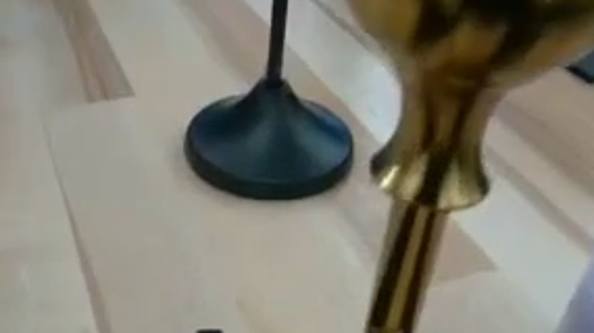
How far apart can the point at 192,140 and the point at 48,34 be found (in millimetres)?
145

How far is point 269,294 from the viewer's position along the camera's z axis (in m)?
0.214

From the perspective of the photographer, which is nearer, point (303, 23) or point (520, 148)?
point (520, 148)

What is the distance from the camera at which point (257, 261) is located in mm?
228

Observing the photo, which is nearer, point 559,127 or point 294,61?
point 559,127

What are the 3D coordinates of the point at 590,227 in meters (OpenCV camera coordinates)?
(0.108, 0.023, 0.257)

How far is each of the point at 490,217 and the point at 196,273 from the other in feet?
0.371

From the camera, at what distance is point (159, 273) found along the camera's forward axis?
21.8 cm

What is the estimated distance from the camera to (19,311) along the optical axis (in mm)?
199

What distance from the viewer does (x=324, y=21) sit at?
0.406m

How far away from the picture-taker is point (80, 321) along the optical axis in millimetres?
198

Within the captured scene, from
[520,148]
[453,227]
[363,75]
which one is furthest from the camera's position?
[363,75]

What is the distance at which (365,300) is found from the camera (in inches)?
8.46

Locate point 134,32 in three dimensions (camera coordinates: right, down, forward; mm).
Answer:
(-90, -73, 376)

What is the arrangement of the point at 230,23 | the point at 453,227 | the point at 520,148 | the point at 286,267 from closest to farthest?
the point at 286,267
the point at 453,227
the point at 520,148
the point at 230,23

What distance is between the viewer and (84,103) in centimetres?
30.9

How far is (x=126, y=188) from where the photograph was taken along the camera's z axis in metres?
0.257

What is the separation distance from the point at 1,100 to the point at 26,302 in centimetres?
13.7

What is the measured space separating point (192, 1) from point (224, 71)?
0.311 feet

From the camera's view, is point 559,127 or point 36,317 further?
point 559,127

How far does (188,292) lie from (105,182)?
70 millimetres

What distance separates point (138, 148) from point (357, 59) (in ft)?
0.452

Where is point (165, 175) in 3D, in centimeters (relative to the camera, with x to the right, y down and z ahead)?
(-5.2, 0.4, 26.6)
